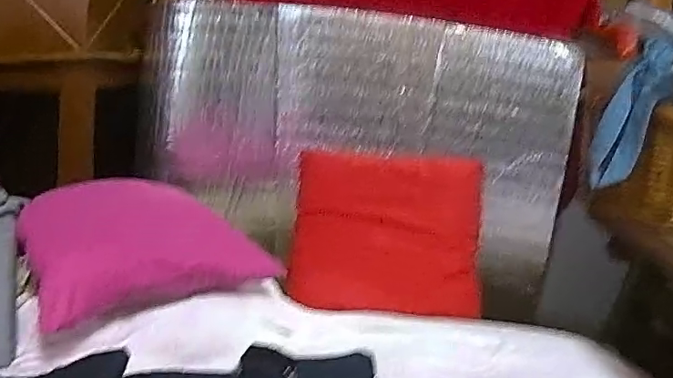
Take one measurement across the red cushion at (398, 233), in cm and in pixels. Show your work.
Physical span ≈ 38.2 cm
Edge pixels: (294, 228), (479, 238)
Apparent span = sqrt((479 - 294)^2 + (238 - 228)^2) = 185 px
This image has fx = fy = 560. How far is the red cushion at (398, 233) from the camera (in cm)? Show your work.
Distance = focal length * physical span / apparent span = 560 * 38.2 / 185 = 115.6 cm
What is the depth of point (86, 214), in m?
0.739
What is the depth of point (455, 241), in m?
1.137
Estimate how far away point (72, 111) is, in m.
0.928
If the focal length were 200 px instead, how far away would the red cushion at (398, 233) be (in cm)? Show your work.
Distance = focal length * physical span / apparent span = 200 * 38.2 / 185 = 41.3 cm
